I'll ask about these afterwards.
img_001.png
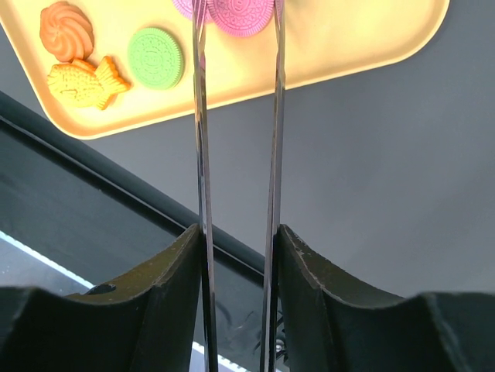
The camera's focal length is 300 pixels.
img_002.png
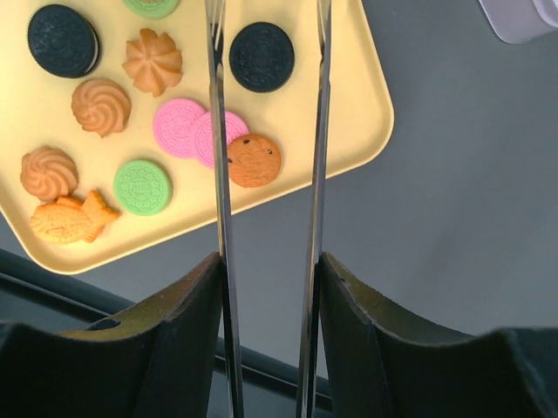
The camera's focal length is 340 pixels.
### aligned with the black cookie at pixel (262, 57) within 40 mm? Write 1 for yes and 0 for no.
1

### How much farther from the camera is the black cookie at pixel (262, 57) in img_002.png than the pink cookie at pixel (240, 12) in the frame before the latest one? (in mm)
35 mm

